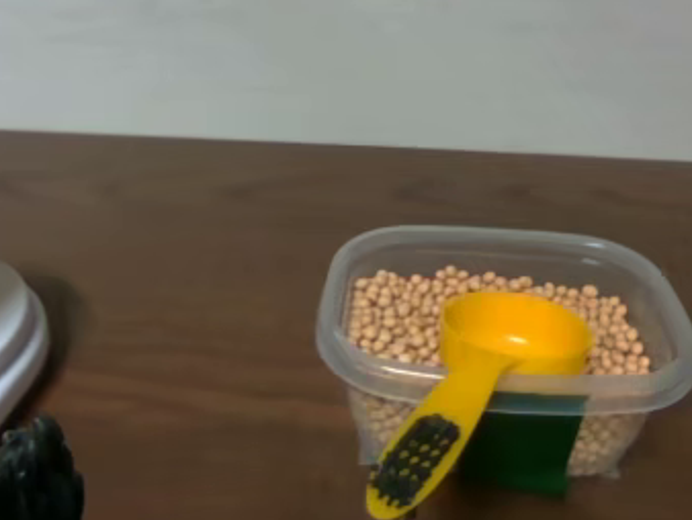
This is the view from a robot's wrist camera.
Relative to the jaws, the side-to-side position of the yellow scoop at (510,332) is 55 millimetres right.
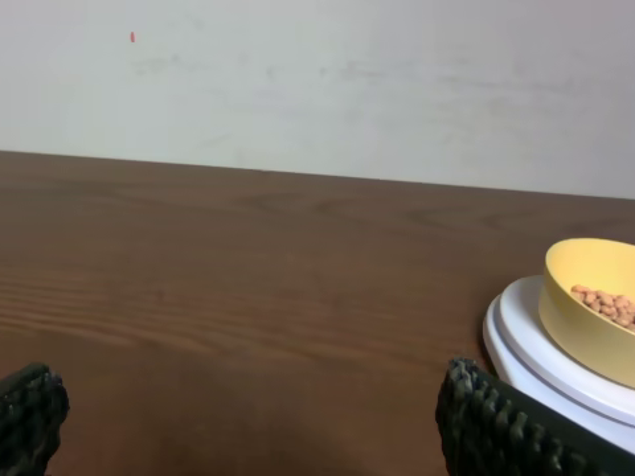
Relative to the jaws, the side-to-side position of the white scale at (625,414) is 223 millimetres right.
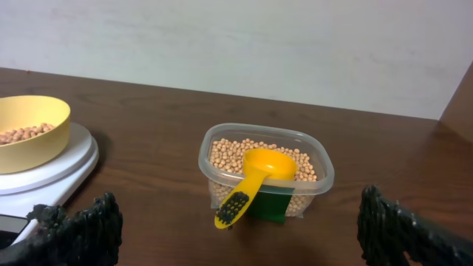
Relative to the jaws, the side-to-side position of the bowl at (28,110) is 282 millimetres left.
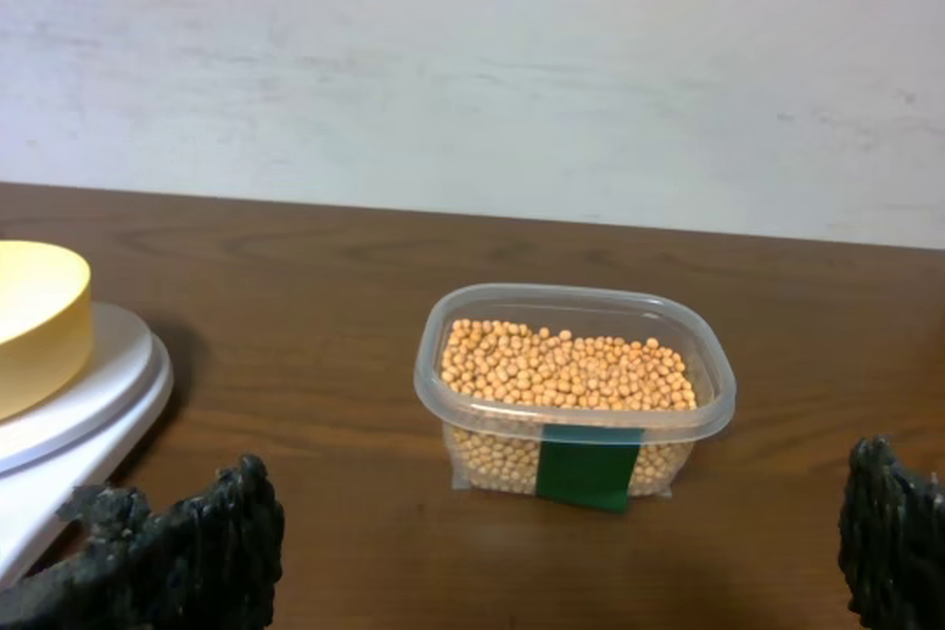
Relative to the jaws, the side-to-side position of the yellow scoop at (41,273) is 276 millimetres left.
